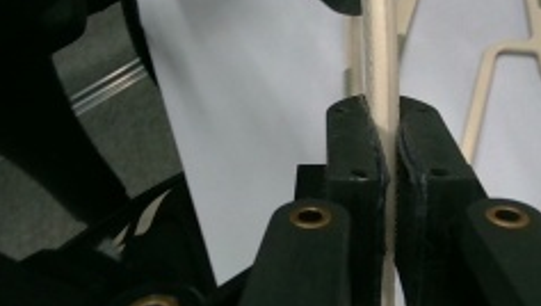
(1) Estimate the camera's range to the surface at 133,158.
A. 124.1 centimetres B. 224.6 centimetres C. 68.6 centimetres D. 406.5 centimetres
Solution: A.
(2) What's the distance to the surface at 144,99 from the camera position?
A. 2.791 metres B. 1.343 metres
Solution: B.
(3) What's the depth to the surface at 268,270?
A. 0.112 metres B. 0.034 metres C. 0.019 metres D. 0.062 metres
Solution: D.
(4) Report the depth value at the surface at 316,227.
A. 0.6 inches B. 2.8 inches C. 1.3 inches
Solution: B.
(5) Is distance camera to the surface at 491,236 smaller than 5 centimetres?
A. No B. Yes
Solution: A.
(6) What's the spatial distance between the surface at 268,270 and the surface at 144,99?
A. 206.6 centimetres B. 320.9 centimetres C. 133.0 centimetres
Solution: C.
